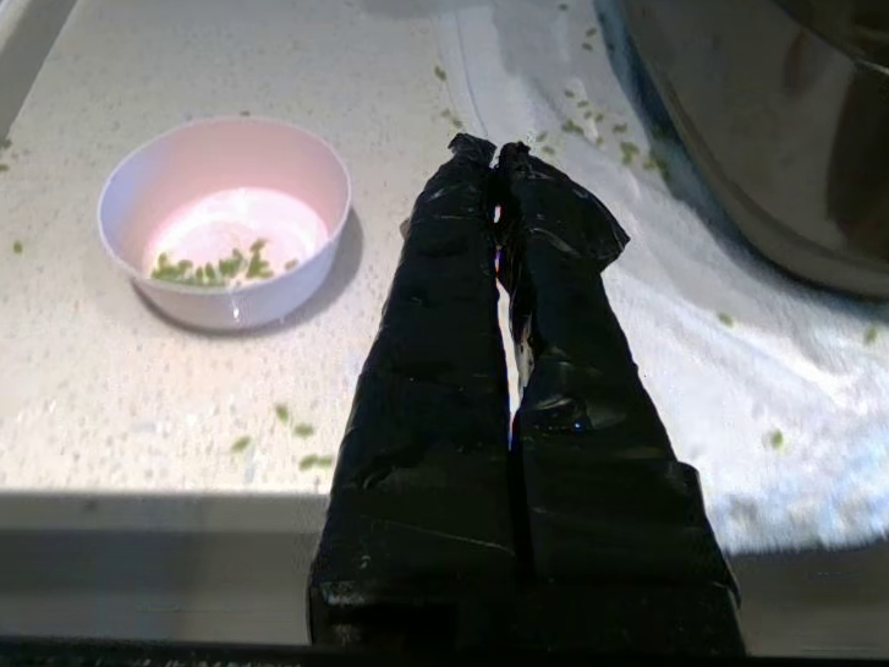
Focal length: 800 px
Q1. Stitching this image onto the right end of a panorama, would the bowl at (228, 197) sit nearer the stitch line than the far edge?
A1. yes

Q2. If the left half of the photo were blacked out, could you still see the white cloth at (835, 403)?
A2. yes

